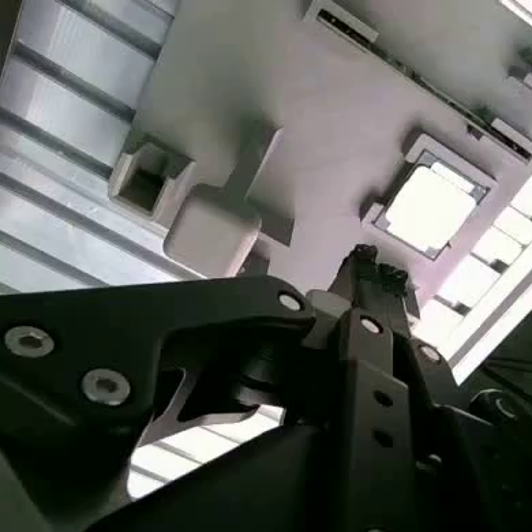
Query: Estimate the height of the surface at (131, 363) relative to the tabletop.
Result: 26.2 cm
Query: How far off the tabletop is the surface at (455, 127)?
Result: 0.0 cm
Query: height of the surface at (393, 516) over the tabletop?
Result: 28.0 cm
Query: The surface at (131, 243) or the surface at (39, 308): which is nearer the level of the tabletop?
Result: the surface at (131, 243)
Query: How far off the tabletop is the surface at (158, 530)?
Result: 28.8 cm
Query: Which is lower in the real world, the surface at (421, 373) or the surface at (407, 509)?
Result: the surface at (421, 373)
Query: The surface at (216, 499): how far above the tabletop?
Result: 28.1 cm
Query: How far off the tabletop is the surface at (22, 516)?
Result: 28.2 cm
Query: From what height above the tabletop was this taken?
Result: 32.7 cm
